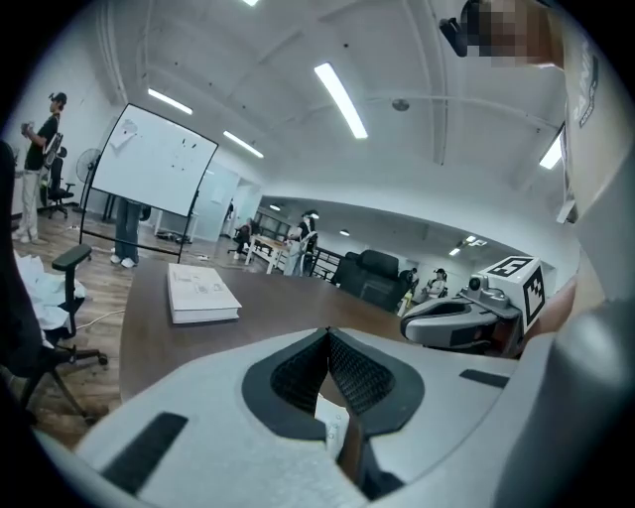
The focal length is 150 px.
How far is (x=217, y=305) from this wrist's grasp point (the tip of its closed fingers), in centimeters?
35.4

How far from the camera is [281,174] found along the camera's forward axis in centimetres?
478.5

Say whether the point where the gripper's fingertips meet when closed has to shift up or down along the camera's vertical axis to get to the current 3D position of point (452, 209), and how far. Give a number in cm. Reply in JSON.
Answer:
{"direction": "up", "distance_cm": 85.3}

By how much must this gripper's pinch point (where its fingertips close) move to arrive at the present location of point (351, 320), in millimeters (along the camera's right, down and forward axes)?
(121, 251, 537)

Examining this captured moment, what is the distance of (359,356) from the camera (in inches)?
2.83

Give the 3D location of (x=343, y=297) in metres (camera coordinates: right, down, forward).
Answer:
(0.142, 0.298, 1.018)

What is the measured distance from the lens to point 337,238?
560.2 centimetres

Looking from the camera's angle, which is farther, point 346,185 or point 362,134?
point 346,185

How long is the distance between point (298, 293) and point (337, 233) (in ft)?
16.340

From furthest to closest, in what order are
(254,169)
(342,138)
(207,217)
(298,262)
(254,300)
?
(254,169)
(207,217)
(342,138)
(298,262)
(254,300)

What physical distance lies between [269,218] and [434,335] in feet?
18.710

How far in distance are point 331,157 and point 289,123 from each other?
4.756 ft

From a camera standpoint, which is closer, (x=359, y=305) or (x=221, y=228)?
(x=359, y=305)

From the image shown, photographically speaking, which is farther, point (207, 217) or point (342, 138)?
point (207, 217)

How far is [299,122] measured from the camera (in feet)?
9.871

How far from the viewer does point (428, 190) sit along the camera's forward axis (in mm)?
2407

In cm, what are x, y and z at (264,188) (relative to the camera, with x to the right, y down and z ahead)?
(-219.0, -247.2, 511.7)

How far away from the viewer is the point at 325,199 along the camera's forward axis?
3.648 m

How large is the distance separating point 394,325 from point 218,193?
17.643 feet

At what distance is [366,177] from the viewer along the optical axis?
3.110 metres

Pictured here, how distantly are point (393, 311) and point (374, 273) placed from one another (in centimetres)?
32.2

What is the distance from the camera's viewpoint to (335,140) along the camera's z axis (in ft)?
10.790

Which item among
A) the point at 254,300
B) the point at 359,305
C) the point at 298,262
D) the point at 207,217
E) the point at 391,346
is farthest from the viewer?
the point at 207,217

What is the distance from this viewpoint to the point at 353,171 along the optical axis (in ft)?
10.810

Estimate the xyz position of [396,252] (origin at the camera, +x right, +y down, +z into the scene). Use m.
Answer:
(2.484, -0.065, 4.838)

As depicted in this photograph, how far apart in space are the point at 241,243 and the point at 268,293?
11.354 ft

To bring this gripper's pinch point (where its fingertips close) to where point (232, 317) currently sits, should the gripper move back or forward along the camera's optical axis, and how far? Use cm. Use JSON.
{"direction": "forward", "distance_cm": 24.2}
